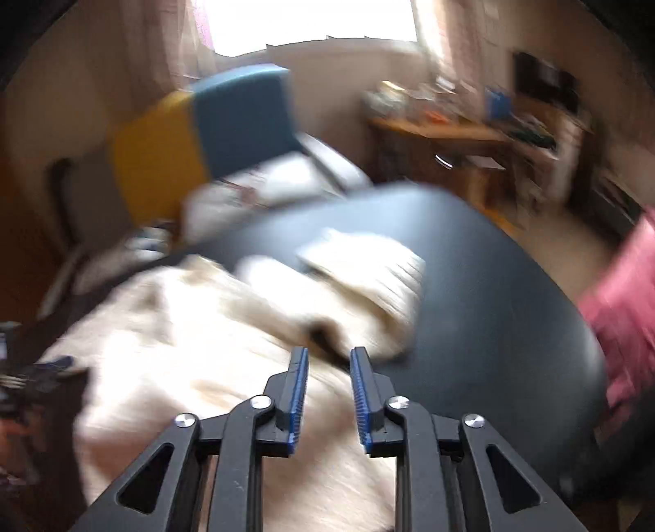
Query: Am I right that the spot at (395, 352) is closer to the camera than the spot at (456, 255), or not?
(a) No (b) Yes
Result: (b)
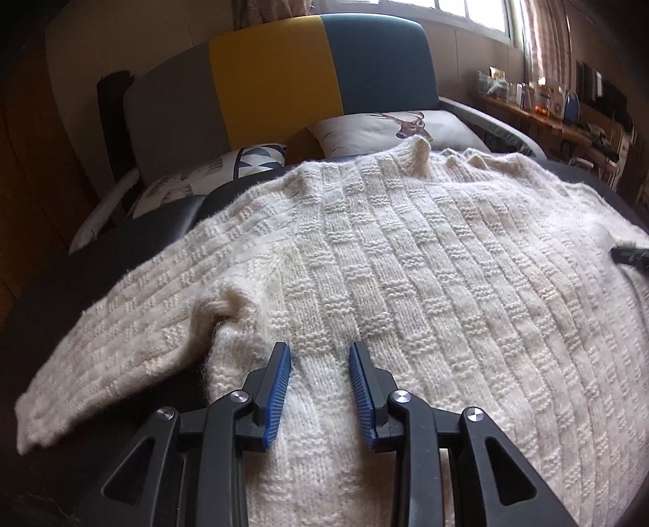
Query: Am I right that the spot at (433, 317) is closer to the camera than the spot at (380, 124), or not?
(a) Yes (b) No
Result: (a)
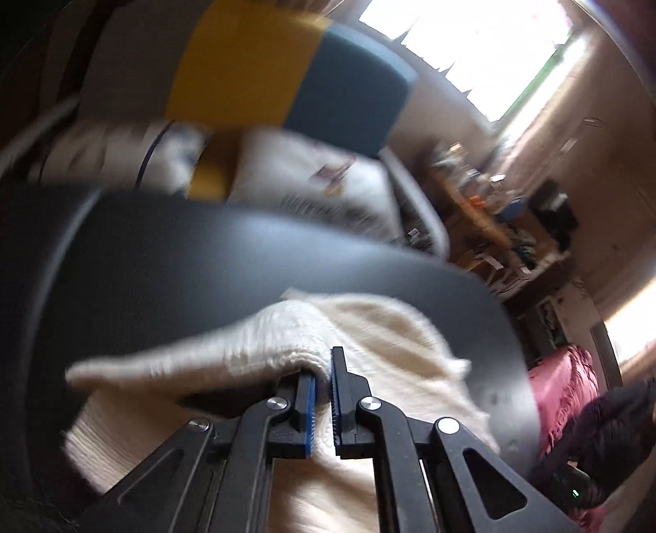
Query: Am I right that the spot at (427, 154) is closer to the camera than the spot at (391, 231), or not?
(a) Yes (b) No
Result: (b)
